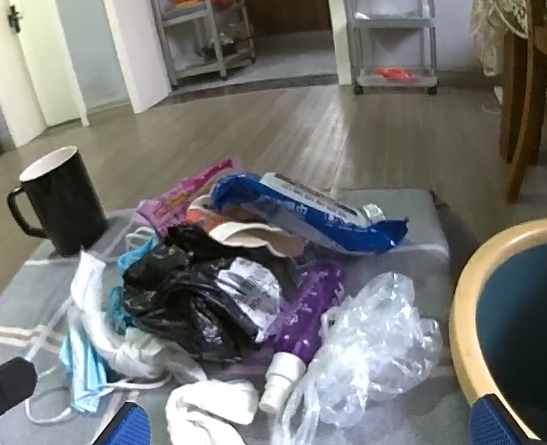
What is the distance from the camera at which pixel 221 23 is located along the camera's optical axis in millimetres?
2690

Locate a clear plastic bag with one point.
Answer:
[370,344]

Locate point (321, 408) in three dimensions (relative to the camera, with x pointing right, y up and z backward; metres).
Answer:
(0.026, -0.102, -0.202)

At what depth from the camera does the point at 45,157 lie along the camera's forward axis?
0.450m

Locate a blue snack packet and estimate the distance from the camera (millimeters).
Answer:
[311, 214], 293 millimeters

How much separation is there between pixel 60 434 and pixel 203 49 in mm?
2729

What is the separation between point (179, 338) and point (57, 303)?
0.697ft

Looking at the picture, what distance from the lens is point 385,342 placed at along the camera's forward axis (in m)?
0.219

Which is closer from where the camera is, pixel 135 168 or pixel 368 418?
pixel 368 418

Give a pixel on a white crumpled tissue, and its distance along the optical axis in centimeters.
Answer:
(211, 438), 21.2 centimeters

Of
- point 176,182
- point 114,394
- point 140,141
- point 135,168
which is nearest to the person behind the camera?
point 114,394

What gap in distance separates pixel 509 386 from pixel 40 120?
3259mm

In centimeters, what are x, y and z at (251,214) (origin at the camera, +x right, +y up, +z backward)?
(-1.7, 0.6, -30.5)

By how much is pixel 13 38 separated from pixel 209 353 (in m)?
3.157

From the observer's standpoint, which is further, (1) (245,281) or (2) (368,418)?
(1) (245,281)

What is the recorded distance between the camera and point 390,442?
19.7 centimetres

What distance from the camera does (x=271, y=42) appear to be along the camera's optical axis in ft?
10.485

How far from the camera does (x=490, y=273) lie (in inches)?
10.35

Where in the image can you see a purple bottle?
(305,318)

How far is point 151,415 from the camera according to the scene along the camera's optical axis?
0.247m

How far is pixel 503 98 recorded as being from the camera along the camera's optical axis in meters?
0.900
